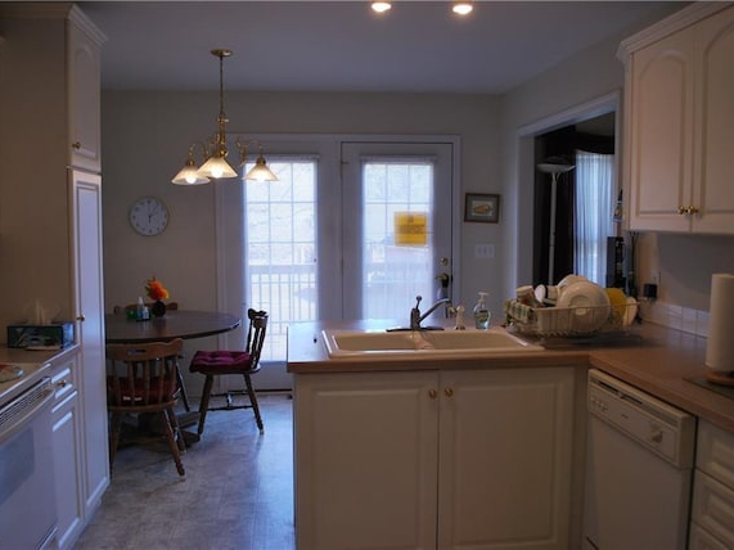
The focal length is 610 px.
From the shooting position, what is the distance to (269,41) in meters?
3.38

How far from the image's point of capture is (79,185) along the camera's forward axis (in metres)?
2.61

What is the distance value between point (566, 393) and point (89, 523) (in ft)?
7.14

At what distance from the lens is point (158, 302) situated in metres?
4.05

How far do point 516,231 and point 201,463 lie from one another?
2.80 metres

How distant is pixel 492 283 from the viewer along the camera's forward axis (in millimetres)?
5038

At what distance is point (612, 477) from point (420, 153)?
10.5 ft

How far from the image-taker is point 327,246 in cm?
483

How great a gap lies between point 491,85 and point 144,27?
8.32 ft

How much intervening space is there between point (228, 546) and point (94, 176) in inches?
69.7

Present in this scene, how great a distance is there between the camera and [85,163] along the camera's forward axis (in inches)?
106

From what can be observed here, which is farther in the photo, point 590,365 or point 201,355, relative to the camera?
point 201,355

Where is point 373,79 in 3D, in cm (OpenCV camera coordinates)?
(4, -138, 431)

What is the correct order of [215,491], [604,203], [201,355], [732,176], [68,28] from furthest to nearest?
[604,203] → [201,355] → [215,491] → [68,28] → [732,176]

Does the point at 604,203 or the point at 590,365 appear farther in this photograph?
the point at 604,203

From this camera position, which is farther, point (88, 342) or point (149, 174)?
point (149, 174)

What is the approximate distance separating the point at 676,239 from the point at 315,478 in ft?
6.36

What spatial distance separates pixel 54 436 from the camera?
231 centimetres

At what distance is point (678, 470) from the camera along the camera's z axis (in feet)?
5.95

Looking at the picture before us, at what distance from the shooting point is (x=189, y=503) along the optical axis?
3003mm

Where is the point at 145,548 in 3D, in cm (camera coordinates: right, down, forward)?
(-94, 116, 258)

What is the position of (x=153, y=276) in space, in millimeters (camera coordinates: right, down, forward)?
(-1656, 15, 4707)

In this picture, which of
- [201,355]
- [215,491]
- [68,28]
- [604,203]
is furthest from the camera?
[604,203]
